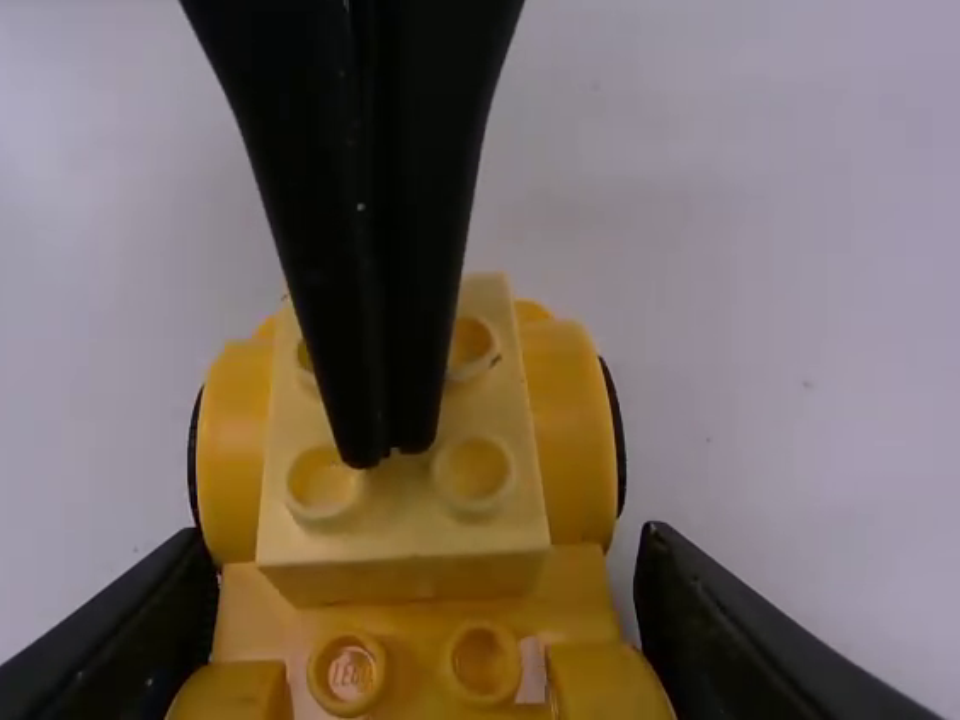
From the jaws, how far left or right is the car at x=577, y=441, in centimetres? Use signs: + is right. 1.9
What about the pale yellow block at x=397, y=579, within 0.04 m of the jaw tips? yes
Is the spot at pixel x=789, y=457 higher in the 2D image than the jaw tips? yes
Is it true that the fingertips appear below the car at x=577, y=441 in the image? yes
